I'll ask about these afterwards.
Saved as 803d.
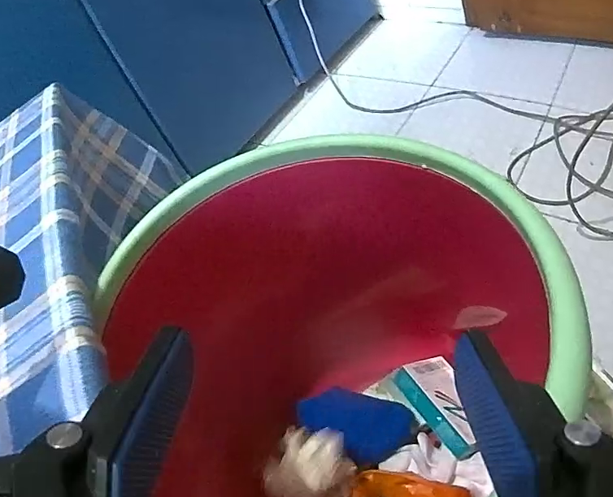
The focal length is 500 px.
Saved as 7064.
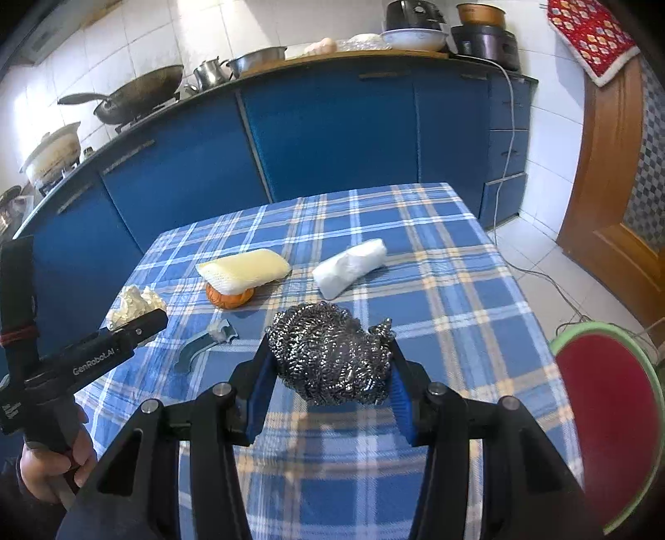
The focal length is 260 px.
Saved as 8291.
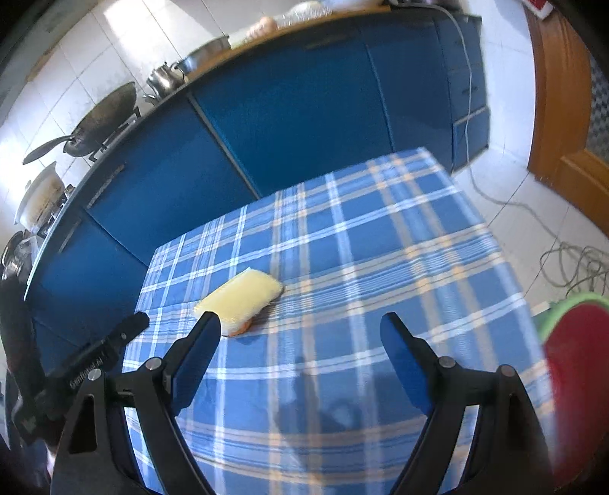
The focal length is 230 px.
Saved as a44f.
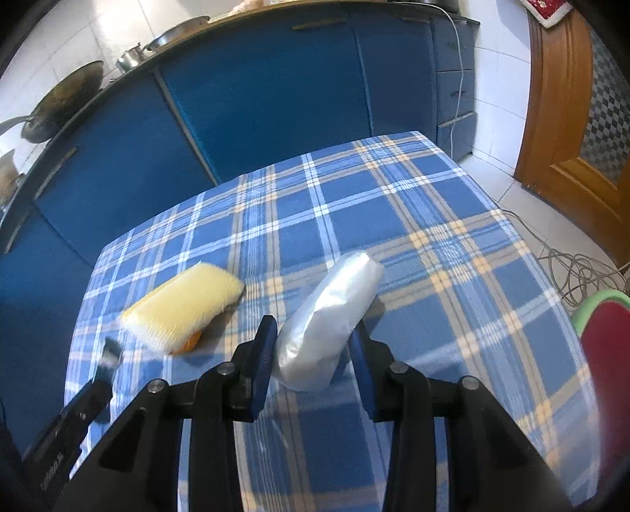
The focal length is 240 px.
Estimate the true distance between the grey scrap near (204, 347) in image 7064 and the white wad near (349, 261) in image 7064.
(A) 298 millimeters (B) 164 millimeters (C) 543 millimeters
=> B
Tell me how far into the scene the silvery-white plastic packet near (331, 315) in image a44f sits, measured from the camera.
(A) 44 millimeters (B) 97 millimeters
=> B
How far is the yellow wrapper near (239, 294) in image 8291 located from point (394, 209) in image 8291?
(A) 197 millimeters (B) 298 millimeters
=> A
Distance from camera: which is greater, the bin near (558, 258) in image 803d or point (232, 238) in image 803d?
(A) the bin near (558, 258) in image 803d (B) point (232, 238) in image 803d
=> B
